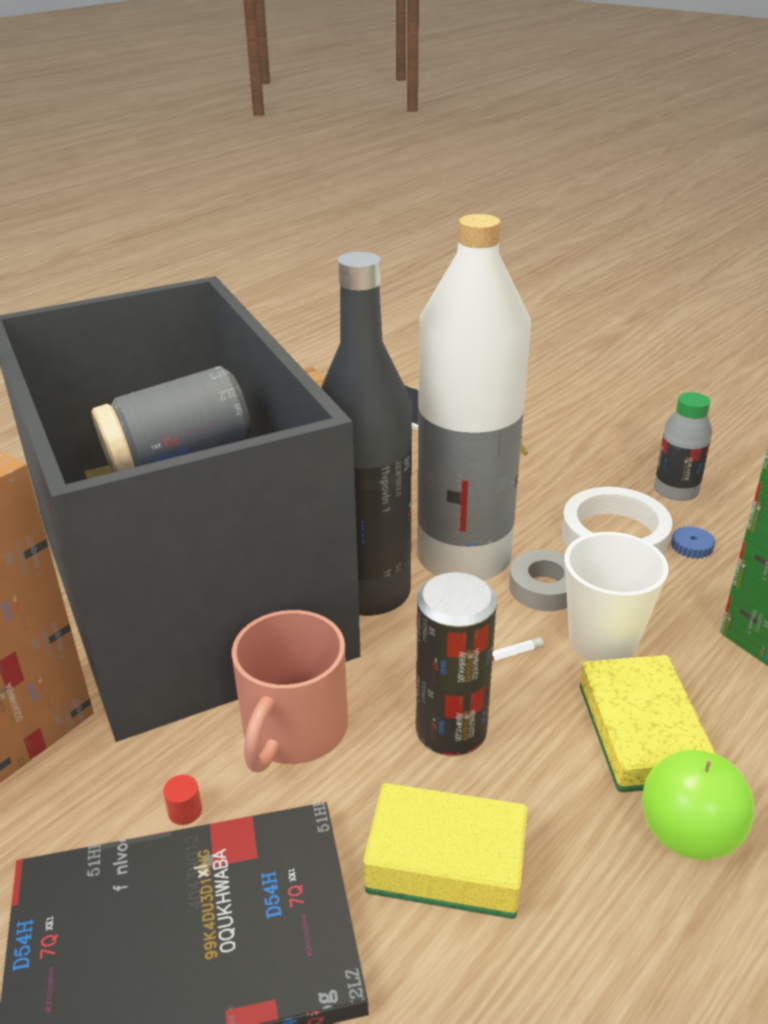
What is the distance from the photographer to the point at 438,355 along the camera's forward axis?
0.730 metres

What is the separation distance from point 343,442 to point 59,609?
0.751ft

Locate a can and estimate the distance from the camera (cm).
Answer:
(454, 662), 62.6 cm

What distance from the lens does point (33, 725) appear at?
67.5 centimetres

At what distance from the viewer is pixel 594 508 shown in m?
0.922

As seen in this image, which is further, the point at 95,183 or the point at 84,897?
the point at 95,183

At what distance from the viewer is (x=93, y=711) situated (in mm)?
720

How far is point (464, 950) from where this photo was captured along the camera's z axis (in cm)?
56.4

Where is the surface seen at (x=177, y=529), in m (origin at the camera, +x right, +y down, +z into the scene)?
(-0.137, 0.012, 0.625)

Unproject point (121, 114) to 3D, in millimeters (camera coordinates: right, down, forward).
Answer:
(-653, -989, 2352)

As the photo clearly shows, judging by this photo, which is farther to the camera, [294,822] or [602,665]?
[602,665]

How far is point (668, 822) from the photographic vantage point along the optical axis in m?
0.588

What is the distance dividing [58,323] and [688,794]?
0.620 metres

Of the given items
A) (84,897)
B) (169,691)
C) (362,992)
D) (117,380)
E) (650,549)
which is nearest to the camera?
(362,992)

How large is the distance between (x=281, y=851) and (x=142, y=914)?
9.1cm

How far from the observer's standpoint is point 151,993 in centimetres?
52.9

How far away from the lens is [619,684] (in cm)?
70.3

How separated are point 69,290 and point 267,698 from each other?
0.983m
